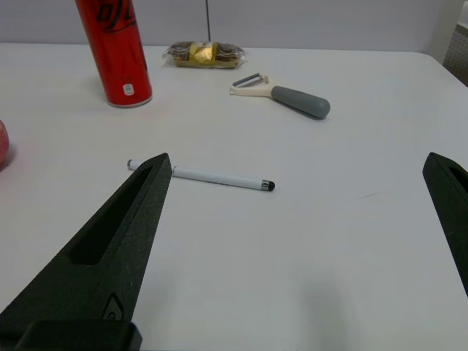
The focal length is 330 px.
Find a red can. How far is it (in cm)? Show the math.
Position in the image: (107, 13)
Edge pixels: (92, 52), (141, 40)
Size in pixels = sqrt((141 - 92)^2 + (52 - 40)^2) = 50 px
Physical size ≈ 5.4 cm
Depth = focal length * physical size / size in pixels = 330 * 5.4 / 50 = 35.6 cm
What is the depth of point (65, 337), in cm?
5.5
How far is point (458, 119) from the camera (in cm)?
40.0
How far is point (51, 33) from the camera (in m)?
0.604
